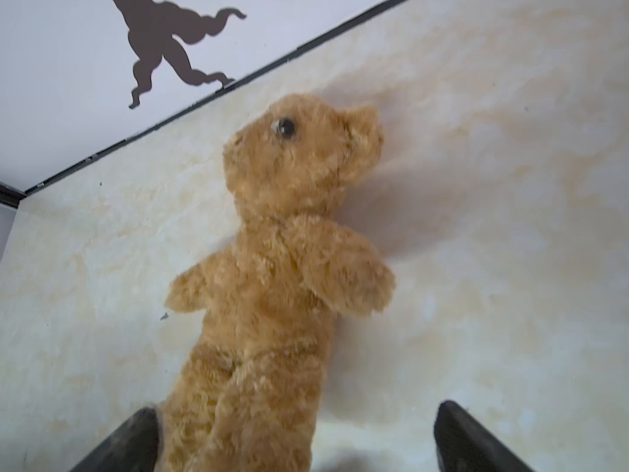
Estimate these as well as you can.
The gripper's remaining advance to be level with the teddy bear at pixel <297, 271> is 122 mm.
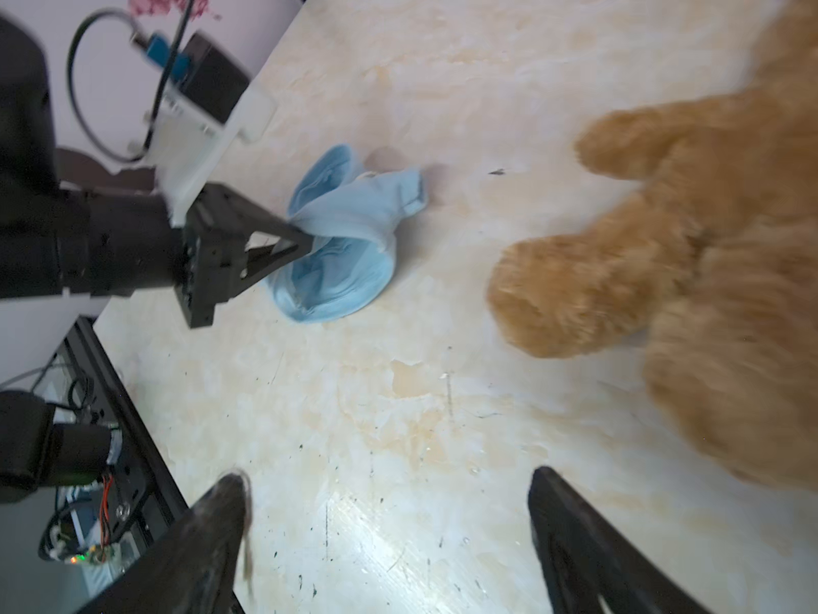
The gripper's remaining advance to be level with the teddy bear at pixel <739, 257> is 64 mm.
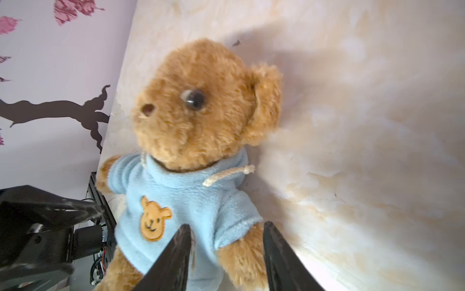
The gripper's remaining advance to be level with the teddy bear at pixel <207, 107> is 64 mm.
